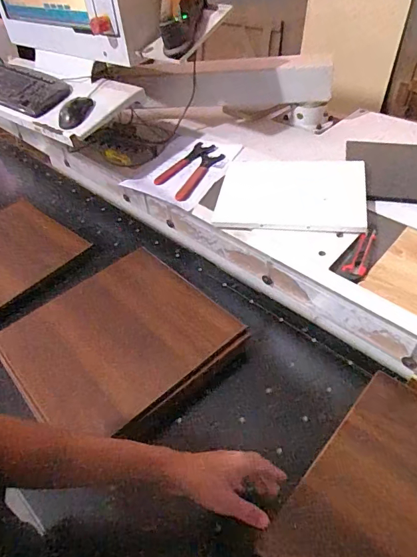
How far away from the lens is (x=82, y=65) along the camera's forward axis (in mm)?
1098

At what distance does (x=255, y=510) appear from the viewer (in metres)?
0.559

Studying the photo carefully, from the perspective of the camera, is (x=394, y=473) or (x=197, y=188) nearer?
(x=394, y=473)

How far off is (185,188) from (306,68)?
0.468 metres

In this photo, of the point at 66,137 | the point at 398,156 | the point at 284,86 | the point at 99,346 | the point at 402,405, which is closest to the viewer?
the point at 402,405

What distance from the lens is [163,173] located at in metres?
1.074

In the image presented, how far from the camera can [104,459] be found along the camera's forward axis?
0.516m

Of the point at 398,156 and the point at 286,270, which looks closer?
the point at 286,270

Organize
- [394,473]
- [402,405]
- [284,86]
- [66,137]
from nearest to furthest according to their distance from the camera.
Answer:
1. [394,473]
2. [402,405]
3. [66,137]
4. [284,86]

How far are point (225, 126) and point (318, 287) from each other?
649 mm

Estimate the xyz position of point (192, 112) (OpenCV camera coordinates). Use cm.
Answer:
(-4.8, -49.6, 122.1)

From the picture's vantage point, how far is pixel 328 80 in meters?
1.114

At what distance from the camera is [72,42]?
3.377ft

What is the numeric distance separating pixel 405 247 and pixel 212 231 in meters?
0.392

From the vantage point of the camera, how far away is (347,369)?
0.808 m

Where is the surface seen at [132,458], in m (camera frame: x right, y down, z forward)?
(-0.094, 0.222, 0.522)

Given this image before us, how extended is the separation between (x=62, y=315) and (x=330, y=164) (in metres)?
0.697

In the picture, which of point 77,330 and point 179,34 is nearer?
point 77,330

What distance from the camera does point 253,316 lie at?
35.78 inches

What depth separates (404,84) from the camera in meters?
1.955

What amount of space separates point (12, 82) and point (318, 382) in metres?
1.076

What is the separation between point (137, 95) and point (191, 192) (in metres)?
0.269

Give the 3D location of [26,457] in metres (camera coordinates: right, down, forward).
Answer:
(-0.217, 0.212, 0.495)
